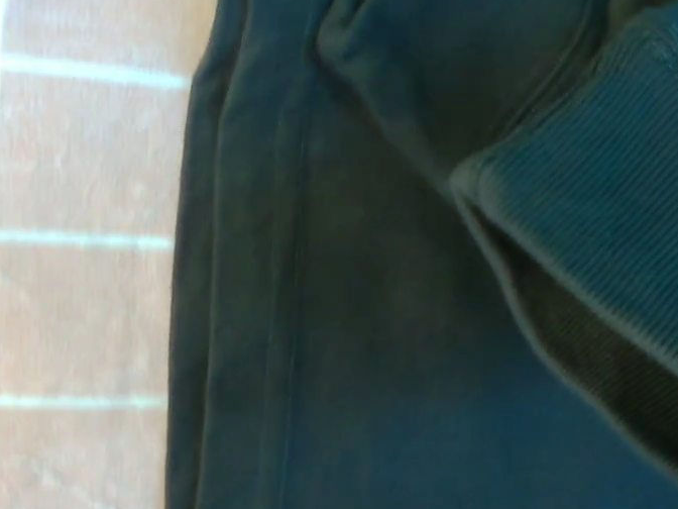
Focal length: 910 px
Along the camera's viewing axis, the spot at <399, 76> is 221 mm out.
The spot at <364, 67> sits 220 mm from the camera.
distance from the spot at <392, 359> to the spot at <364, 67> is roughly 74 mm
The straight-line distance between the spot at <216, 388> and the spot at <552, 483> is 92 mm.
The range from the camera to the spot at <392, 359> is 233 mm.
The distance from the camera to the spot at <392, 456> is 235 mm.
